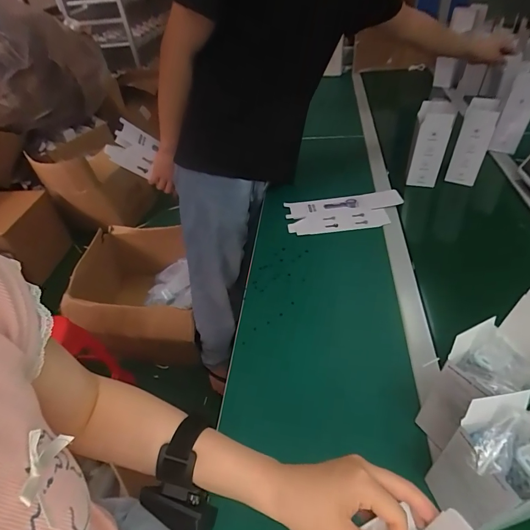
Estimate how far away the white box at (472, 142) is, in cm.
92.9
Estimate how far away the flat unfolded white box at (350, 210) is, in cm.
89.2
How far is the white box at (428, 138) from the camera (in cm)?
92.5
